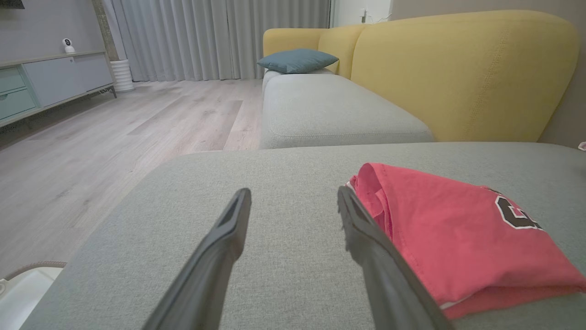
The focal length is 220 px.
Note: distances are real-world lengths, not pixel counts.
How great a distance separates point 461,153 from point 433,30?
596mm

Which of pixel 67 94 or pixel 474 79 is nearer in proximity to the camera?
pixel 474 79

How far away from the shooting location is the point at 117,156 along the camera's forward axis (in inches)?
50.03

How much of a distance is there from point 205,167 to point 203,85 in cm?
309.4

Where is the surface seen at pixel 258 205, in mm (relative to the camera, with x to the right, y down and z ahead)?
(-49, 44, 323)

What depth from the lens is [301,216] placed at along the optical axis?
30.3 centimetres

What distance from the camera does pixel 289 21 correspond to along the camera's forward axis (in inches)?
126.99

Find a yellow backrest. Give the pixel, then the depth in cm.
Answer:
(458, 68), 66.2 cm

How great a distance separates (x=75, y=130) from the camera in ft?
5.41

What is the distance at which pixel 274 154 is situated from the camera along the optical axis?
1.583ft

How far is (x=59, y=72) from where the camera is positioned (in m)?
1.77

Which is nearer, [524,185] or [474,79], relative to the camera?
[524,185]

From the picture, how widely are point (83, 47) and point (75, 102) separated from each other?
2.059 feet

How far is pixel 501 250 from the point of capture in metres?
0.21

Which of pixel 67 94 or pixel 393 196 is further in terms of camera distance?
pixel 67 94

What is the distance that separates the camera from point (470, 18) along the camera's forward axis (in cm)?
65.1

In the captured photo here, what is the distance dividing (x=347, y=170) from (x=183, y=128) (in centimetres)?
159.6

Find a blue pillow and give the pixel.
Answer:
(297,60)

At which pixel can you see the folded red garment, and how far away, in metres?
(458, 239), 0.220 metres

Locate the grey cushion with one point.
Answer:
(284, 170)

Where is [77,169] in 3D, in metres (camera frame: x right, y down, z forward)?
(-1.146, -0.029, 1.146)
